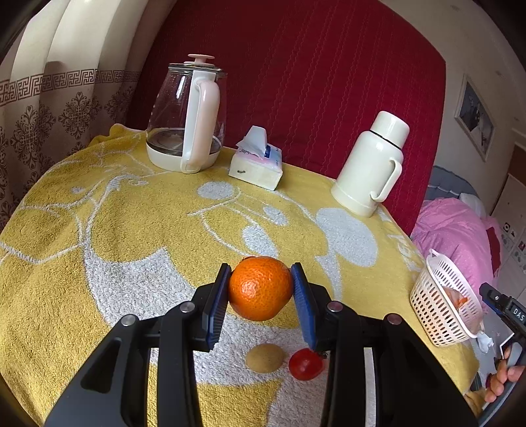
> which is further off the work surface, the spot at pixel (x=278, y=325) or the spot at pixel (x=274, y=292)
The spot at pixel (x=274, y=292)
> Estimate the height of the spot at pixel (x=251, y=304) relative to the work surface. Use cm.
Roughly 7.6 centimeters
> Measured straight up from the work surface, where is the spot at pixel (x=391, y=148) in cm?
Roughly 16.5 centimeters
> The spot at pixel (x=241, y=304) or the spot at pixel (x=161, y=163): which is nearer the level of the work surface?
The spot at pixel (x=161, y=163)
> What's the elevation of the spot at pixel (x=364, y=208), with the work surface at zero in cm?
Roughly 1.6 centimeters
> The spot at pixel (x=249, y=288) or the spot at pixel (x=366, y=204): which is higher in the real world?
The spot at pixel (x=249, y=288)
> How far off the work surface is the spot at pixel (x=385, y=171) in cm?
Roughly 11.5 centimeters
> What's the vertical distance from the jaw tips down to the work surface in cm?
Roughly 6.5 centimeters
